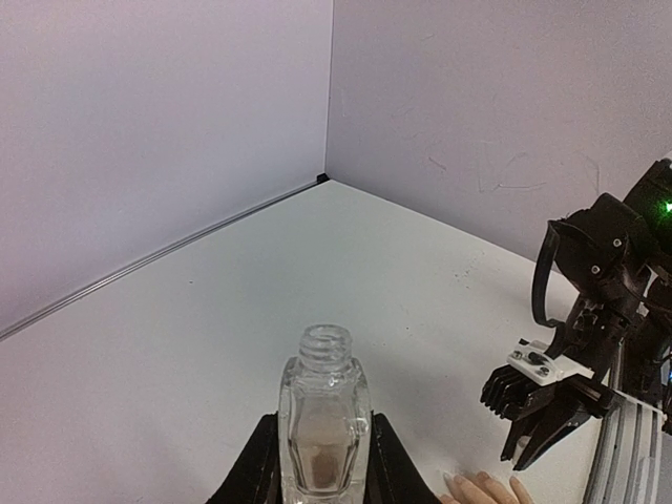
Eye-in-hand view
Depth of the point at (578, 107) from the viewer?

The point at (578, 107) sits about 49.2cm away.

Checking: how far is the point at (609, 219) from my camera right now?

19.1cm, roughly.

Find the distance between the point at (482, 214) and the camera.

It's roughly 70.3cm from the lens.

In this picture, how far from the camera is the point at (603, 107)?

It's about 46.1cm away.

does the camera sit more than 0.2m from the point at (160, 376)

yes

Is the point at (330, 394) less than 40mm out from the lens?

no

